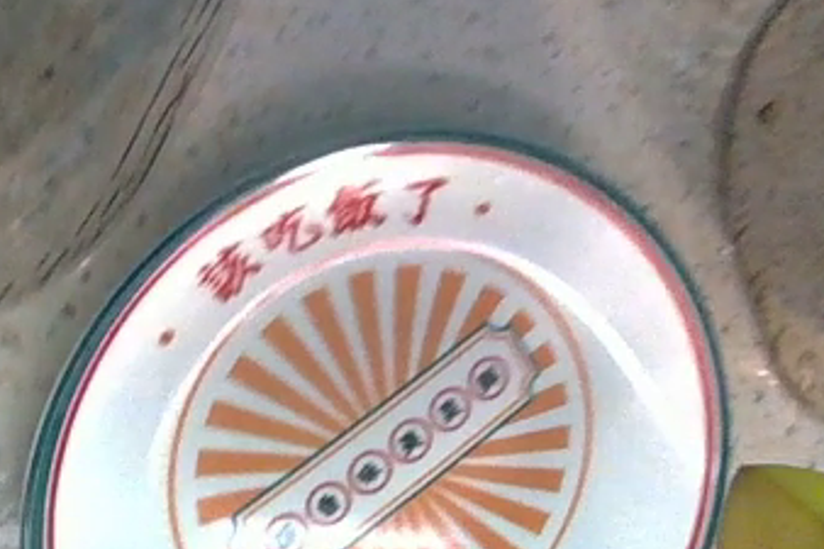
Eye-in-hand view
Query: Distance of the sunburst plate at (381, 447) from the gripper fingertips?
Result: 154 mm
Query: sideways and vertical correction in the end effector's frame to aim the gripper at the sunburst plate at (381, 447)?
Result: 19 mm to the right and 100 mm down
